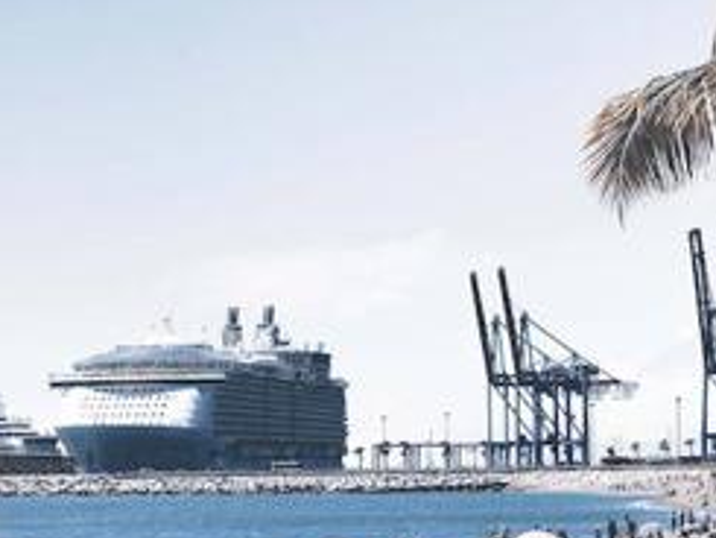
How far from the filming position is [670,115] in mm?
13008

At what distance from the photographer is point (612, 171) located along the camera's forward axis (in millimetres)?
13092

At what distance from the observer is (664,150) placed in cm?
1312

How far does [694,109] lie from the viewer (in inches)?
513
